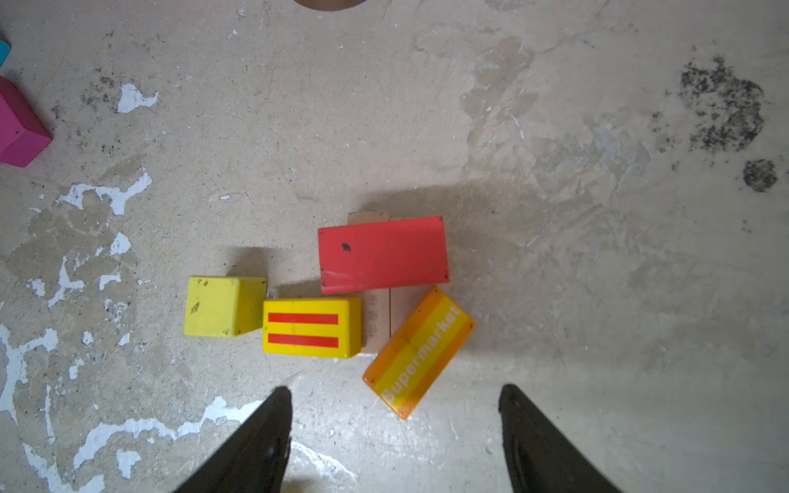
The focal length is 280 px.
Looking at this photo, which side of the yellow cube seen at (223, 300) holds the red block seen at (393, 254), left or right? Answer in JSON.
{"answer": "right"}
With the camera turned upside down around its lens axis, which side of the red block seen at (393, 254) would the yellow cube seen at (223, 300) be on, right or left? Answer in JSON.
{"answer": "right"}
